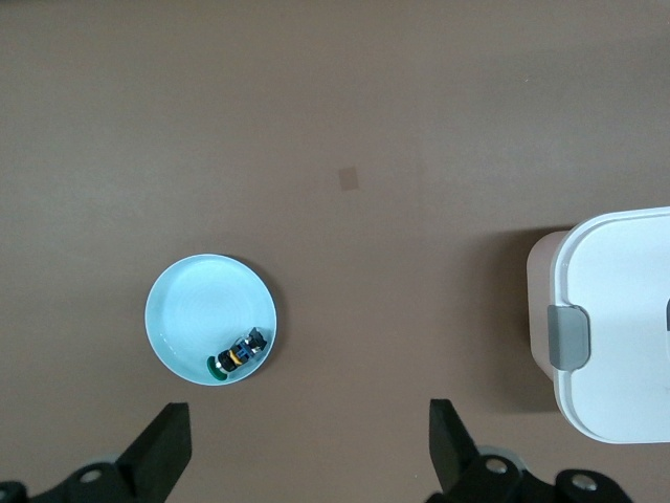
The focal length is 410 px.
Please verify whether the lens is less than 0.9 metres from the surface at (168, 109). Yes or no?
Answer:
yes
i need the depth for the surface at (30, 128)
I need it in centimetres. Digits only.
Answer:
57.0
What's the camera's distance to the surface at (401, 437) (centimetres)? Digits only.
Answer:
57.5
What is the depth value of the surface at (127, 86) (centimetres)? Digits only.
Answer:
55.7
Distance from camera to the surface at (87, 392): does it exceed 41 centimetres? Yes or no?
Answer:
yes
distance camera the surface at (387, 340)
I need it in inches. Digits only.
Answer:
22.2
